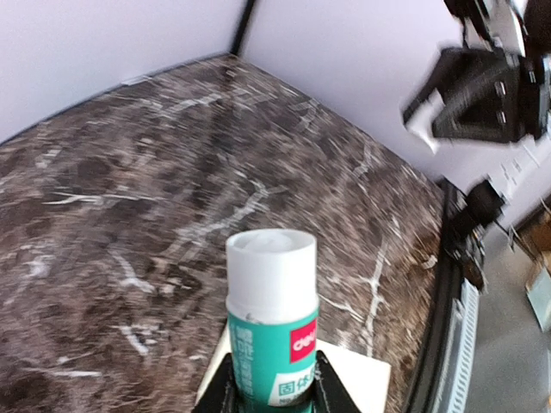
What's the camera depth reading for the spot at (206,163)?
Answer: approx. 45.8 cm
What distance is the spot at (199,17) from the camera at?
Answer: approx. 61.3 cm
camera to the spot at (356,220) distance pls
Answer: approx. 48.8 cm
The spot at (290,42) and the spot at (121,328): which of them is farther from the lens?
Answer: the spot at (290,42)
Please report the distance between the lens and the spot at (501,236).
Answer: approx. 66.0 cm
